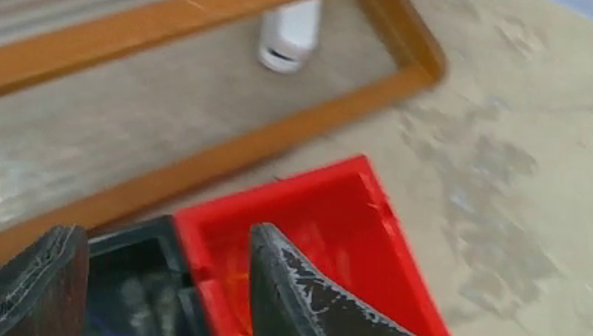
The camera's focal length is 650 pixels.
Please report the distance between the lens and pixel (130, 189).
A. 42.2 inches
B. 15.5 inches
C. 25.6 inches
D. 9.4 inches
B
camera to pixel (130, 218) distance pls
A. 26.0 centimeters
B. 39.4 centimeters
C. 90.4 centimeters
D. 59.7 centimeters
B
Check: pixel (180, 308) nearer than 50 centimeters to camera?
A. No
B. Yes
B
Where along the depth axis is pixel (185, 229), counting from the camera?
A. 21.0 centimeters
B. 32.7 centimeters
B
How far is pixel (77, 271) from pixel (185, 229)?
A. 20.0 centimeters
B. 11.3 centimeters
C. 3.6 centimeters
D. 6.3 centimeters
A
